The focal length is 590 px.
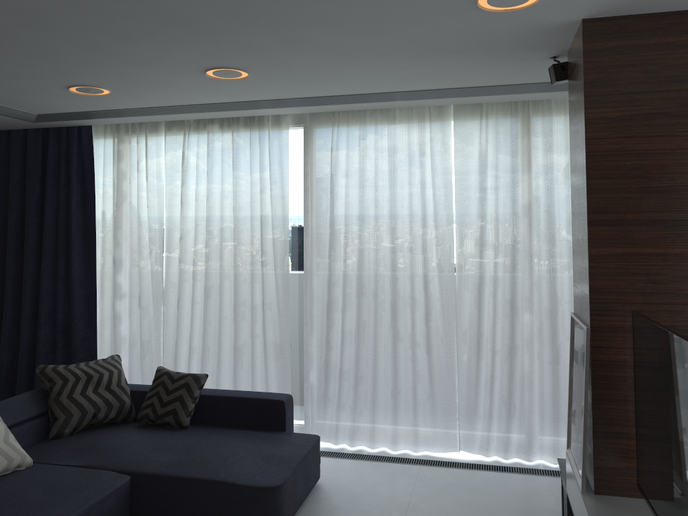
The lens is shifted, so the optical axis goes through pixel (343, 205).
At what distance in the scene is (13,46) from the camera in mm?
2938

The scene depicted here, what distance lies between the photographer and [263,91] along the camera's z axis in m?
3.91

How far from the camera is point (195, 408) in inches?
163

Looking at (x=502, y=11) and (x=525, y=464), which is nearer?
(x=502, y=11)

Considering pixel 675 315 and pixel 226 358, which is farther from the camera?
pixel 226 358

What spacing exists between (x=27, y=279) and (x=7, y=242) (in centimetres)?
44

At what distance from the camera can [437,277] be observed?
437cm

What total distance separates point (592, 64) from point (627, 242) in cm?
79

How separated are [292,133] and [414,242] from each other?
4.44 ft

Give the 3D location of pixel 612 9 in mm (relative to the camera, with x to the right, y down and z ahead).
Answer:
(1134, -825, 2507)

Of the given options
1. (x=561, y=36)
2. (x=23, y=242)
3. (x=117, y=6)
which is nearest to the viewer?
(x=117, y=6)

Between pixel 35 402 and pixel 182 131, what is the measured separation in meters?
2.31

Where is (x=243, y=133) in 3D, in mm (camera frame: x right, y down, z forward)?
(-825, -588, 4873)

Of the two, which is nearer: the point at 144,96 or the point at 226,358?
the point at 144,96

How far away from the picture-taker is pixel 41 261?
5.22 m

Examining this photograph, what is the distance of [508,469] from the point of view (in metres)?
4.06

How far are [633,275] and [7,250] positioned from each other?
4957 mm

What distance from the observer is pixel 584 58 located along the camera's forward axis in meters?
2.60

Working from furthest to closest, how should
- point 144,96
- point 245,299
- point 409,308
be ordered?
1. point 245,299
2. point 409,308
3. point 144,96

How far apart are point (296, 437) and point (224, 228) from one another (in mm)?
1789

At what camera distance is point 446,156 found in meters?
4.39

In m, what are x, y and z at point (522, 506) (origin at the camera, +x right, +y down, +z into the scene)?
(1.05, 1.78, 3.50)

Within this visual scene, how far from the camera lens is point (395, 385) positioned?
4.37 meters
